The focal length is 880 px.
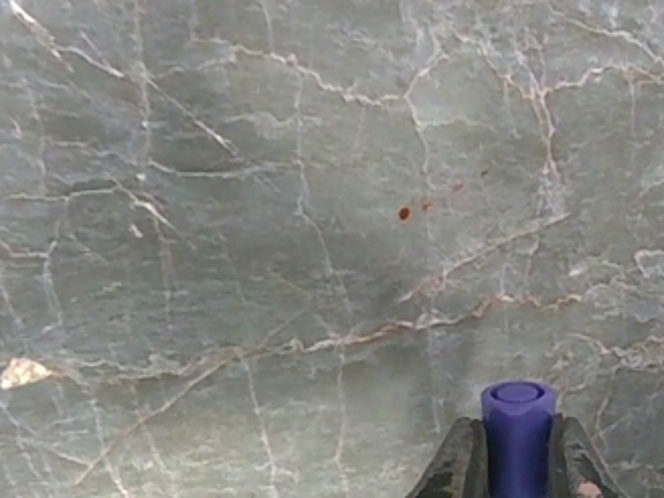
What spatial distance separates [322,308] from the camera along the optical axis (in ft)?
0.51

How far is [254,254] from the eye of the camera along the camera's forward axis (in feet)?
0.48

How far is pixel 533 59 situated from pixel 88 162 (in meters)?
0.07

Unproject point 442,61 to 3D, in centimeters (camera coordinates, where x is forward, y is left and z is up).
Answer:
(14.6, -1.9, 3.1)

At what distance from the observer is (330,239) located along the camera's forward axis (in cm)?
15.1

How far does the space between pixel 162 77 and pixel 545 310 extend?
3.19 inches

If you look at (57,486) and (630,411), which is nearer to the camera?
(57,486)

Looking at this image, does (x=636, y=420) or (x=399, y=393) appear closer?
(x=399, y=393)

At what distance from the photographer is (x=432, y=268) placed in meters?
0.16

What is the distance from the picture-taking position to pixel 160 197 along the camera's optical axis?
0.462 feet

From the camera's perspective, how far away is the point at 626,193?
0.542 ft

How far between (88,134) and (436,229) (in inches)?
2.24

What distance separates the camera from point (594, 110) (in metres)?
0.16

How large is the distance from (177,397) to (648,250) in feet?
0.31

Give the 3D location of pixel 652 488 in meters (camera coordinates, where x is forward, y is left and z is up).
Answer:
(0.195, -0.076, -0.057)

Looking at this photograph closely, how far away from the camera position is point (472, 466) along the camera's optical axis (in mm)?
114

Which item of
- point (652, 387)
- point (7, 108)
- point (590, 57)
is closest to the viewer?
point (7, 108)

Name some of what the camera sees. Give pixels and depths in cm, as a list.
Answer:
- blue-purple pen cap (517, 470): 13.5 cm
